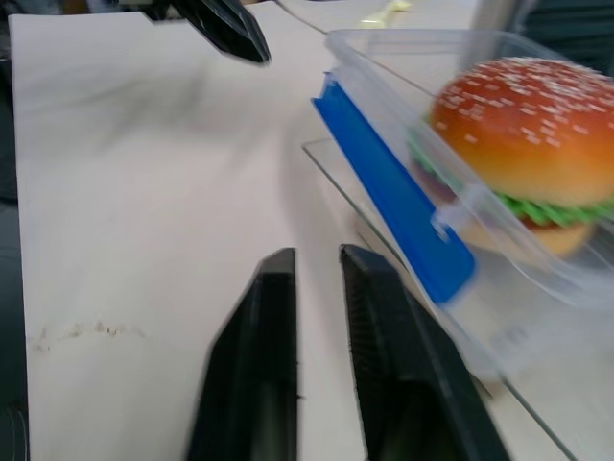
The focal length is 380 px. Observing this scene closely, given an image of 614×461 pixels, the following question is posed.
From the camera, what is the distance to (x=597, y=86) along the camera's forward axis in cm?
18.0

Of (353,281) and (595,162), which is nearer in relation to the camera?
(353,281)

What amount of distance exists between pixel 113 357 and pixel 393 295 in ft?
0.53

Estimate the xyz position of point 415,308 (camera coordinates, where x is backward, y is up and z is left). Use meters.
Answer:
(-0.069, -0.014, -0.021)

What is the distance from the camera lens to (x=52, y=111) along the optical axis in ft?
1.14

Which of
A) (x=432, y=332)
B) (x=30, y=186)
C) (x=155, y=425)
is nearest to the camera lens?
(x=432, y=332)

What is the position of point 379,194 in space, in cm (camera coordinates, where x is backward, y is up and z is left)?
(-18.0, 1.7, -3.7)

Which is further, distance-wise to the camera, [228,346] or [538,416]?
[538,416]

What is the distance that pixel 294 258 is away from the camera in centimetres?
8.6

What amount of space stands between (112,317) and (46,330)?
3.1cm

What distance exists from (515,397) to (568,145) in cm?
11.2

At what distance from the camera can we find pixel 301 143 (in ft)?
1.05

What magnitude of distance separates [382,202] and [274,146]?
0.525ft

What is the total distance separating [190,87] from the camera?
0.39 m

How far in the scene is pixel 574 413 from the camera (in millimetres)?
163

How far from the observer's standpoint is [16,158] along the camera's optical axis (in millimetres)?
288

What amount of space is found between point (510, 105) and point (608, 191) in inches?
2.22

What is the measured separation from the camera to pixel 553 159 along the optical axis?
0.522 feet

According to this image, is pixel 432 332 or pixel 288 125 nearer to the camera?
pixel 432 332

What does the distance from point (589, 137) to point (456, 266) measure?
86 mm

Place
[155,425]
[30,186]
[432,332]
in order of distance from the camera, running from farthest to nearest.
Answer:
[30,186], [155,425], [432,332]

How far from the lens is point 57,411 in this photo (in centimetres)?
16.1

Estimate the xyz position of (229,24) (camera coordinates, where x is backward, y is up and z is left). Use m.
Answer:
(-0.235, 0.128, 0.045)
